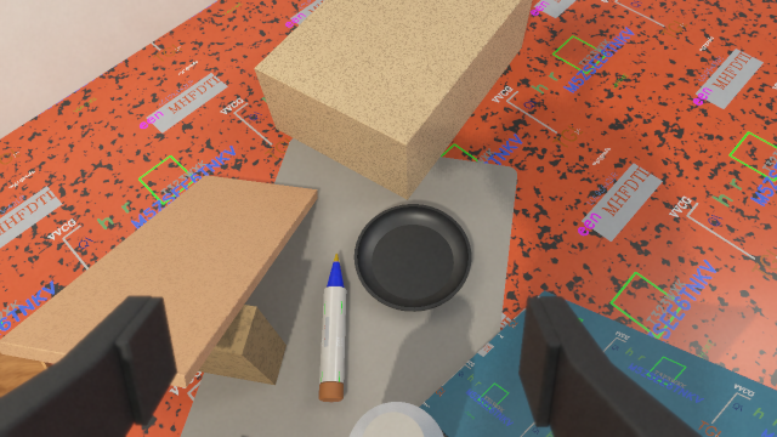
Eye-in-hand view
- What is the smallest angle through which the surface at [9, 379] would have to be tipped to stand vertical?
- Roughly 15 deg.
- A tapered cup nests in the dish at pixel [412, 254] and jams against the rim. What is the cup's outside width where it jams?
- Roughly 9.3 centimetres.
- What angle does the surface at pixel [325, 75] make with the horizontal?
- Roughly 0 deg.
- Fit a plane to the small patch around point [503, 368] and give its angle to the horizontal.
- Roughly 39 deg.
